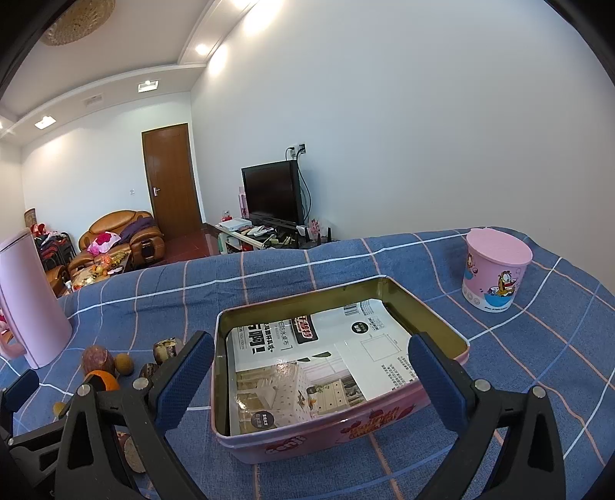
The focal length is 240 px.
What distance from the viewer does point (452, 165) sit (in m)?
0.817

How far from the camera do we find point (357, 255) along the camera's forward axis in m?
0.324

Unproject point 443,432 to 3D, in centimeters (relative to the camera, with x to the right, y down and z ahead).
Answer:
(10.4, 13.1, 12.8)

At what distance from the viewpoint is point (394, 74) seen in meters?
0.817

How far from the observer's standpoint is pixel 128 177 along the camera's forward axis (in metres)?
2.918

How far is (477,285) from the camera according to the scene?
25.0 cm

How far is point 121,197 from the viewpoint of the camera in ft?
9.567

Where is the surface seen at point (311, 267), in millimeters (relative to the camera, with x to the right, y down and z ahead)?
(1, 4, 313)

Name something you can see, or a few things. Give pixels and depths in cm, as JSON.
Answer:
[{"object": "pink cup", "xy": [496, 275], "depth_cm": 22.0}, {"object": "pink tin", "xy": [330, 430], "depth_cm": 12.3}]

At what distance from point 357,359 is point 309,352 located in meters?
0.050

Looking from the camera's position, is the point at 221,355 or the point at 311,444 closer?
the point at 311,444

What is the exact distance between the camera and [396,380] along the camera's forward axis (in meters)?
0.185

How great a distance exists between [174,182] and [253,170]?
271.4 cm

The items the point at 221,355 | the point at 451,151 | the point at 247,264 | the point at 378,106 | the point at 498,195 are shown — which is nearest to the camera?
the point at 221,355

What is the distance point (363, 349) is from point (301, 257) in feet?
0.492

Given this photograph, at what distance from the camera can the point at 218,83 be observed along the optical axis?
2.205 m

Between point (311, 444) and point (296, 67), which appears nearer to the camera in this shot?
point (311, 444)

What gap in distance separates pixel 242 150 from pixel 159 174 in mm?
2266
